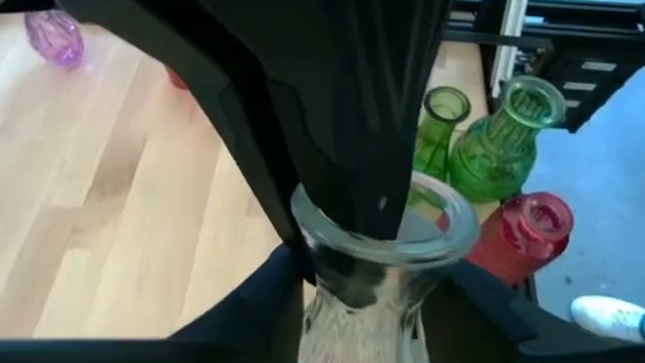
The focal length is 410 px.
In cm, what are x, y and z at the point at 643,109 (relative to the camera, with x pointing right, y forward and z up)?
(125.7, 160.6, 28.1)

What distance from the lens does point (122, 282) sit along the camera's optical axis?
1.381ft

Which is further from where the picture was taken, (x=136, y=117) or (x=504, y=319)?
(x=136, y=117)

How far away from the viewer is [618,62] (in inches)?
23.48

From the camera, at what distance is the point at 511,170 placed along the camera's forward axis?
1.178 ft

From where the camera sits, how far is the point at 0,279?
41.9 cm

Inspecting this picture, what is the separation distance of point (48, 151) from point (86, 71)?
12.8cm

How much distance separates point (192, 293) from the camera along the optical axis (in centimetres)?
41.8

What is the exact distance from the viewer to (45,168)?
48.1cm

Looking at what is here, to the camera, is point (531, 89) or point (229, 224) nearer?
point (531, 89)

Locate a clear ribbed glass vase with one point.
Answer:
(373, 251)

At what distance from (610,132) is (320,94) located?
184.4cm

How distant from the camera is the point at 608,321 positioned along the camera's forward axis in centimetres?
113.5

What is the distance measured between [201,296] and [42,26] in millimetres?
396

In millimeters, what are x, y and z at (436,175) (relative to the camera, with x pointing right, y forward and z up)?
(108, 392, 5)

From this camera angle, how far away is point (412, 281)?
3.27 inches

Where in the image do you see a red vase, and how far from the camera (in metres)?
(532, 232), 0.279 metres

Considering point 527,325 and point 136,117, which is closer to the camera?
point 527,325

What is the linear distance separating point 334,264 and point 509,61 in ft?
1.75
